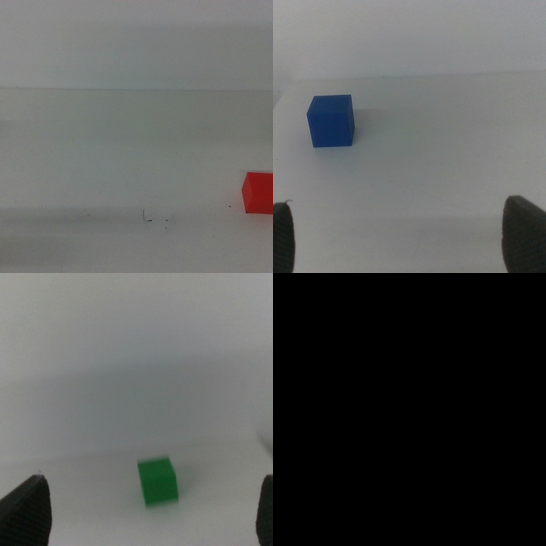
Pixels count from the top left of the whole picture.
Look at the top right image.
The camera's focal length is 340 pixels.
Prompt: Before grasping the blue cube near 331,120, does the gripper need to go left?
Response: yes

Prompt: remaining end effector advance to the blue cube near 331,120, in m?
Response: Close to 0.290 metres.

